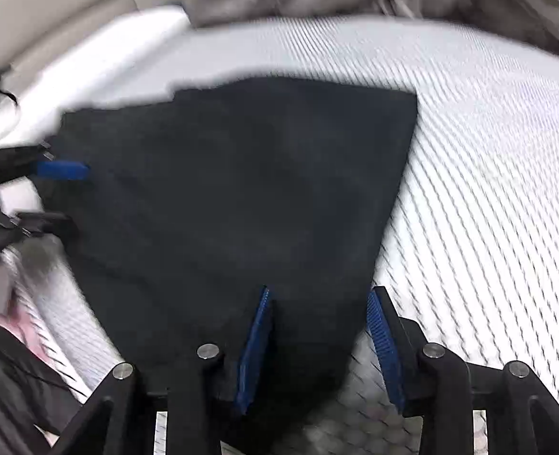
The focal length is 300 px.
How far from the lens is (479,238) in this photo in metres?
0.144

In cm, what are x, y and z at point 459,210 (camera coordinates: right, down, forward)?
(11.2, -1.0, 15.8)

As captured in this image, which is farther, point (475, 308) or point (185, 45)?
point (185, 45)

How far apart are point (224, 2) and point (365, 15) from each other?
0.350 m

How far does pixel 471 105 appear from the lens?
0.231 metres

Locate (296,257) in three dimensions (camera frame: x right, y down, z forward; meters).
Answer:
(0.010, 0.018, 0.178)

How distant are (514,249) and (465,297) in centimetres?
5.0

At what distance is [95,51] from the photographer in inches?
21.75

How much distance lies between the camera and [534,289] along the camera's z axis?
0.116 m

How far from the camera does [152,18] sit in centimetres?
61.6

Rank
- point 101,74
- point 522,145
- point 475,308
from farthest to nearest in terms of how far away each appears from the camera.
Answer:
point 101,74 > point 522,145 > point 475,308

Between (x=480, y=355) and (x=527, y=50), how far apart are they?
58.6cm

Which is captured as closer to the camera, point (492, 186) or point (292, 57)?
point (492, 186)

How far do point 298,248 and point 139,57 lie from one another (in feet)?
2.422

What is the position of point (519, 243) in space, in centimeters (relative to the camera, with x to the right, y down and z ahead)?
(14.4, 1.1, 13.4)

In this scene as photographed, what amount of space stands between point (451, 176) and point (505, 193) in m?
0.043

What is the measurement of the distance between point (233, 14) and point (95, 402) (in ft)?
2.560

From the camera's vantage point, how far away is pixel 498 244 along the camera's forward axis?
0.453 ft

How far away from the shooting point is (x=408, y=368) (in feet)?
0.241

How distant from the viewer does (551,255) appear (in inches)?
4.82

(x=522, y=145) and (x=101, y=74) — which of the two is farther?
(x=101, y=74)

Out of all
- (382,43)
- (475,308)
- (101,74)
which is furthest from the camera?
(101,74)

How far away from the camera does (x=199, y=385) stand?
0.222ft
